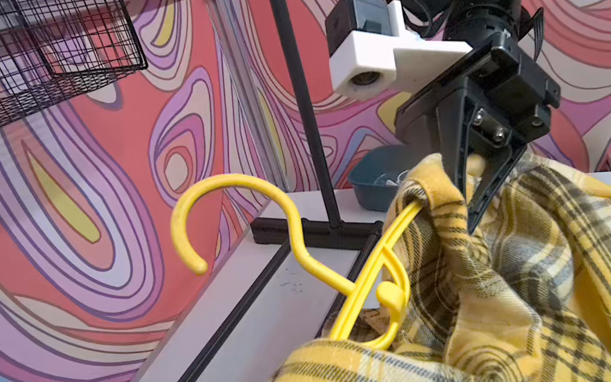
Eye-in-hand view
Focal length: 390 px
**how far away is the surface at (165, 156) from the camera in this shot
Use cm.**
73.4

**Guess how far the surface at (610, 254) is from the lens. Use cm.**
20.4

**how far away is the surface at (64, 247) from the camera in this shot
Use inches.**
22.1

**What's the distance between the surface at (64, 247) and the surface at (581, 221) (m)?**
0.600

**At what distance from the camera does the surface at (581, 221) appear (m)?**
0.217

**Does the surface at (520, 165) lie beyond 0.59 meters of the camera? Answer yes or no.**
No.

